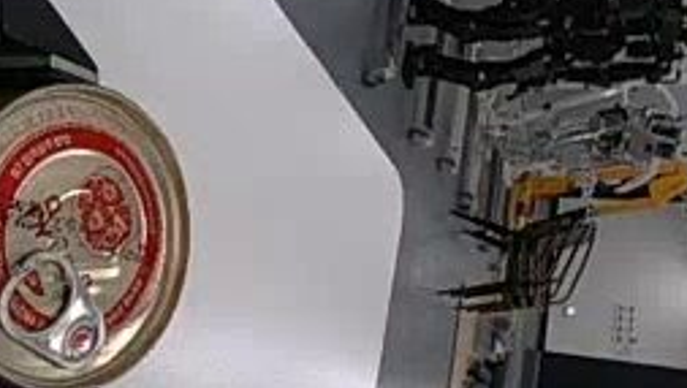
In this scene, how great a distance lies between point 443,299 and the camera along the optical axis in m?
3.995

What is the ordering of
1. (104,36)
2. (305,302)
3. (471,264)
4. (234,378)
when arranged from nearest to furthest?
(104,36), (234,378), (305,302), (471,264)

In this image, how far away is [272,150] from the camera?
1.018 ft

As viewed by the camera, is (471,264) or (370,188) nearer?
(370,188)

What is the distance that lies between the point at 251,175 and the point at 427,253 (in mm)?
3422

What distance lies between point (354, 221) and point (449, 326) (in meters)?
3.942

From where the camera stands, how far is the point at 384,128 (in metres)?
2.806

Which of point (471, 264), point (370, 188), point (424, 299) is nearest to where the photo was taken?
point (370, 188)

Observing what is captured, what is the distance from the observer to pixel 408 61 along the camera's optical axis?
2.811 meters

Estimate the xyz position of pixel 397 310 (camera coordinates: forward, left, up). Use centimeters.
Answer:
(325.0, -30.4, -65.7)

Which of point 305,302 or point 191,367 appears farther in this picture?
point 305,302

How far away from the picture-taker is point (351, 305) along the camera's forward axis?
400 millimetres

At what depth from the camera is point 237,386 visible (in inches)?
11.16

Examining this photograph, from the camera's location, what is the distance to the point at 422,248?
356.8cm

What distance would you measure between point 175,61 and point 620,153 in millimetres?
3767

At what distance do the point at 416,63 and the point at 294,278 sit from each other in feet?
8.409

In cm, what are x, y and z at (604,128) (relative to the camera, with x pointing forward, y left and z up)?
(348.3, -154.1, 38.2)

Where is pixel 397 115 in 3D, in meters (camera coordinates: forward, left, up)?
(2.950, -0.270, 0.385)

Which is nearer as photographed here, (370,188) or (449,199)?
(370,188)

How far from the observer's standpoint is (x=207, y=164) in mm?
262

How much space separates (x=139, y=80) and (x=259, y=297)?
0.410 ft

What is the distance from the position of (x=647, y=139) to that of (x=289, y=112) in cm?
356.4

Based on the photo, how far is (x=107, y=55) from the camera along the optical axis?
214mm
